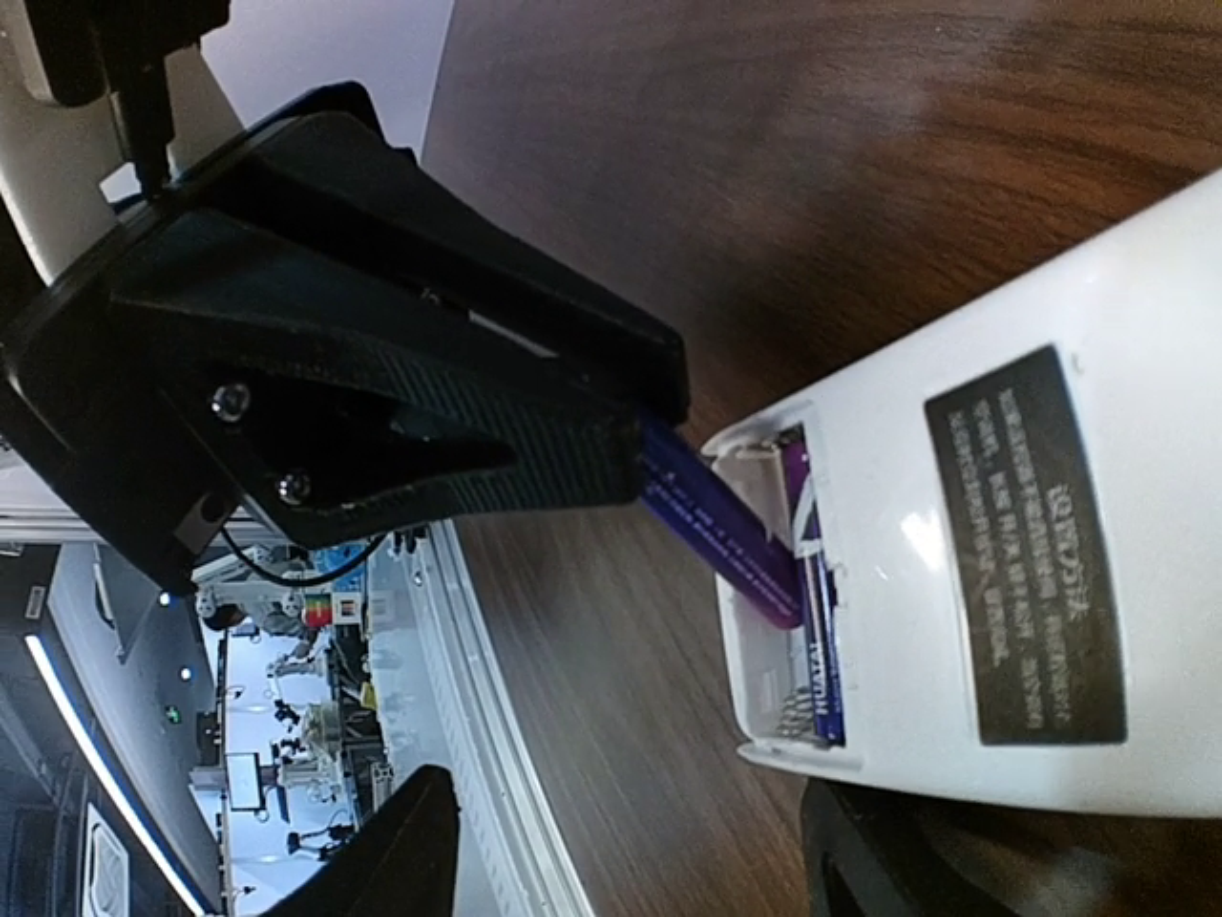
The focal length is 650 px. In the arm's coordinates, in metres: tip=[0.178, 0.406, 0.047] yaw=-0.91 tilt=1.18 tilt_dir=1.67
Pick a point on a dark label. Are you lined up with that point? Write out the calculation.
Dark label: at (1007, 440)
Spot straight below the gripper: (792, 761)
Gap right in the picture ≈ 0.054 m
Gap up in the picture ≈ 0.050 m
Picture right, in the arm's axes = (cos(yaw), sin(yaw)) = (cos(-0.91), sin(-0.91)) = (0.614, -0.790)
Picture up, in the arm's axes = (-sin(yaw), cos(yaw)) = (0.790, 0.614)
Move = gap right × picture right + gap up × picture up = 0.054 × (0.614, -0.790) + 0.050 × (0.790, 0.614) = (0.073, -0.012) m
Target = tip + move = (0.178, 0.406) + (0.073, -0.012) = (0.251, 0.394) m
Distance to move = √(0.073² + (-0.012)²) = 0.074 m
Lined up (within 0.02 m)? 0.074 ≥ 0.02, so no
